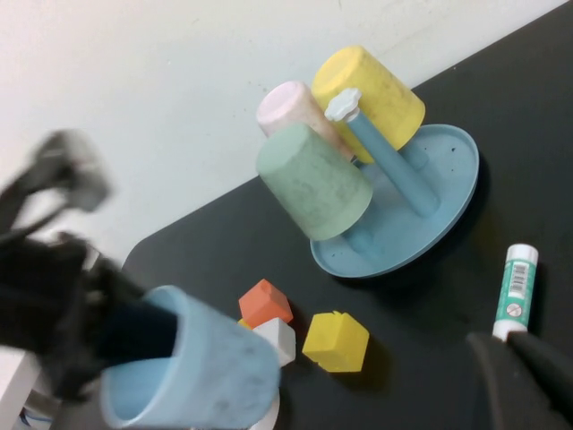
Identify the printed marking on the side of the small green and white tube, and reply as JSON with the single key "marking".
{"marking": "barcode"}
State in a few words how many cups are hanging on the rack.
three cups
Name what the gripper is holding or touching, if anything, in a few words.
a light blue cup
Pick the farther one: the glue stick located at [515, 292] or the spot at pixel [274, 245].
the spot at pixel [274, 245]
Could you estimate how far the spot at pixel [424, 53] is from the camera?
56.3 cm
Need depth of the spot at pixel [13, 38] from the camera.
62.9 cm
